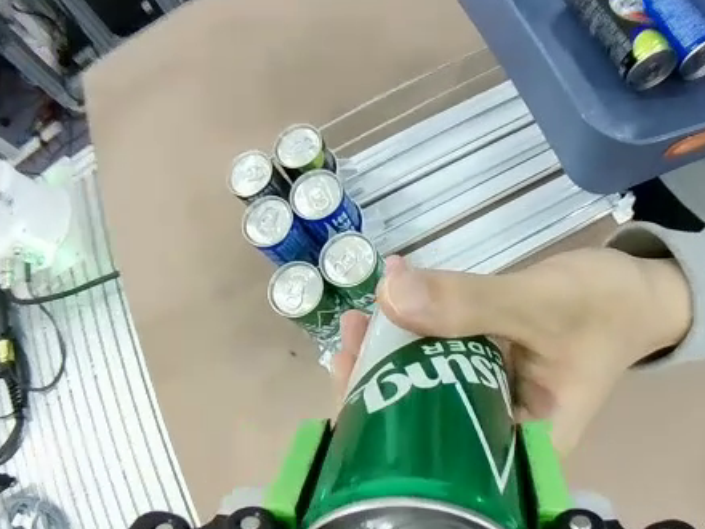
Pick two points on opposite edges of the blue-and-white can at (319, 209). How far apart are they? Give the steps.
Physical size ≈ 4.9 cm
Endpoints: (301, 222), (345, 192)
Size in pixels = √((345 - 301)² + (222 - 192)²) = 53 px
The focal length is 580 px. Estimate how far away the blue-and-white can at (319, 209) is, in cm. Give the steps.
Depth = focal length · physical size / size in pixels = 580 · 4.9 / 53 = 53.6 cm
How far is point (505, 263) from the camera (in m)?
0.623
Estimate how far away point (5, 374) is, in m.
0.817
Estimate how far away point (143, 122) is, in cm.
77.3
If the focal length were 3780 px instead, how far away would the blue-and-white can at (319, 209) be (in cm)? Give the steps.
Depth = focal length · physical size / size in pixels = 3780 · 4.9 / 53 = 349.5 cm
